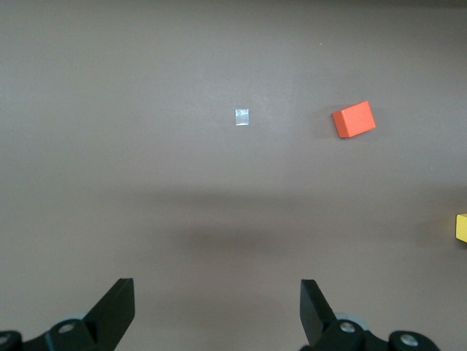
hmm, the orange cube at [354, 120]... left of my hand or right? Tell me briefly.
Compared with the jaws, the orange cube at [354, 120] is off to the right.
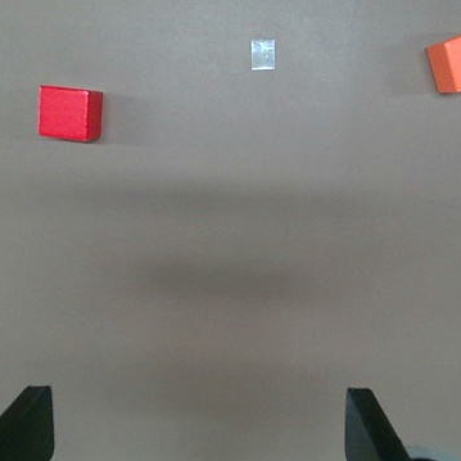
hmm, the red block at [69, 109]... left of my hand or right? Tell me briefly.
Compared with the jaws, the red block at [69, 109] is off to the left.
